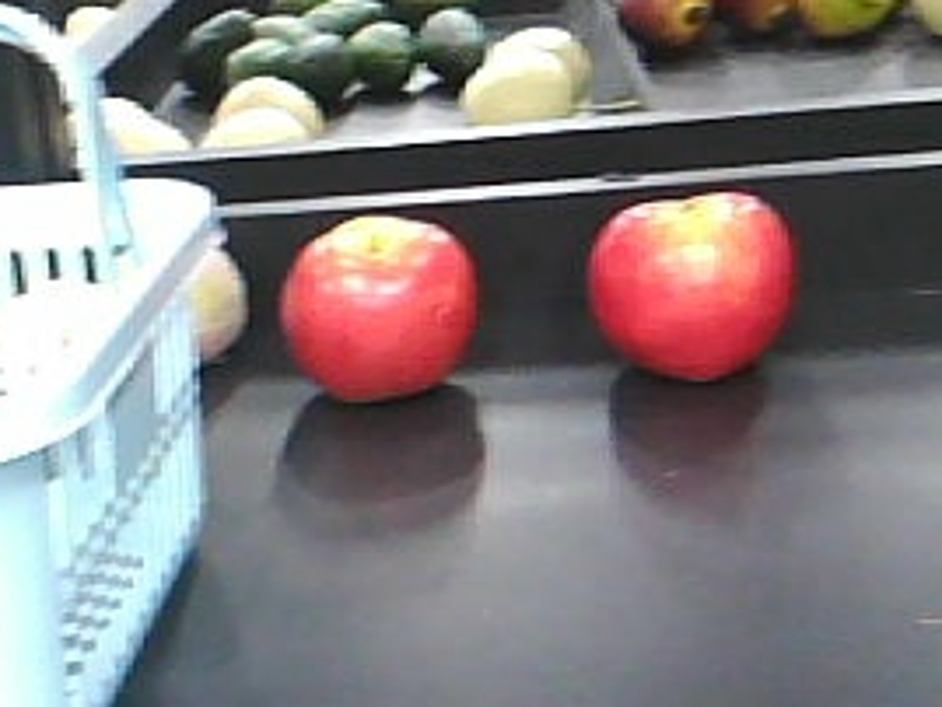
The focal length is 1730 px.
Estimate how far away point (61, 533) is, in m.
0.58
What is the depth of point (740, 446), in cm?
79.4
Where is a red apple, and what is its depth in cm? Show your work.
Location: (688, 274)
Opposite edges: (590, 287), (793, 287)
Size in the image = 793 - 590 = 203 px
True size ≈ 9.7 cm
Distance = focal length · true size / size in the image = 1730 · 9.7 / 203 = 82.7 cm
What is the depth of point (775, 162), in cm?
103.1
